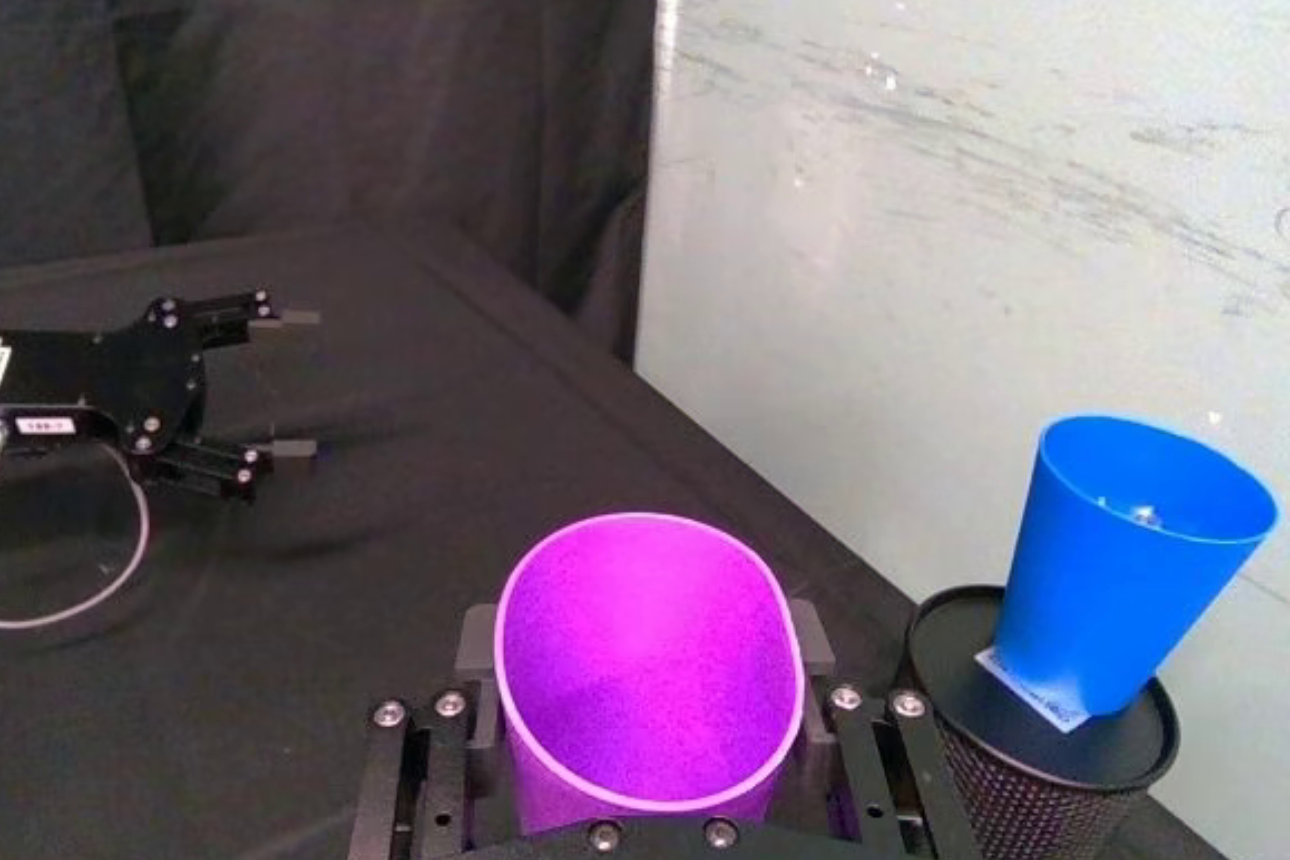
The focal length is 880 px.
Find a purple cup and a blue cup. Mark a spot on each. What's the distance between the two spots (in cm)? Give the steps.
Purple cup: at (645, 642), depth ~ 16.9 cm
Blue cup: at (1119, 611), depth ~ 25.5 cm
Offset across the image ~ 14.7 cm
Depth offset = 25.5 - 16.9 = 8.6 cm
Distance = sqrt(offset across the image**2 + depth offset**2) = sqrt(14.7**2 + 8.6**2) = 17.0 cm
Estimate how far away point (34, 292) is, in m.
0.699
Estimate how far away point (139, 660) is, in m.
0.390
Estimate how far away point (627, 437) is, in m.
0.573
